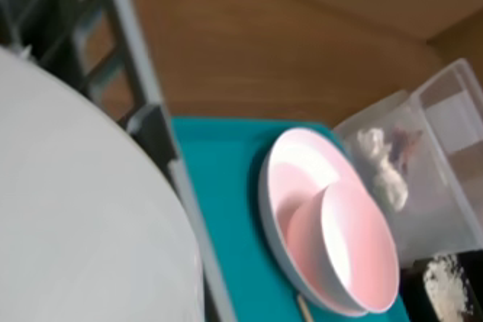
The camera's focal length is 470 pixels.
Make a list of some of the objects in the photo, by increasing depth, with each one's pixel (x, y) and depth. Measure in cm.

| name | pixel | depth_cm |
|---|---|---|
| pink bowl | [341, 242] | 43.8 |
| pink plate | [302, 163] | 46.0 |

